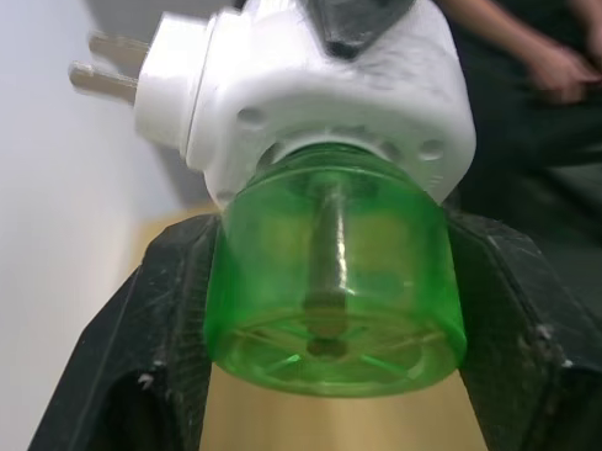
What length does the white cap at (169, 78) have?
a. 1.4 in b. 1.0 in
b. 1.0 in
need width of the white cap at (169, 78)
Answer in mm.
11 mm
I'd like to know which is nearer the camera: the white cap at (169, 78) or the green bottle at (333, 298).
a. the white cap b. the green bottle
b. the green bottle
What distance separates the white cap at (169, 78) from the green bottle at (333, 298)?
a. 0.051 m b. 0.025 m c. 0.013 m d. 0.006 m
a. 0.051 m
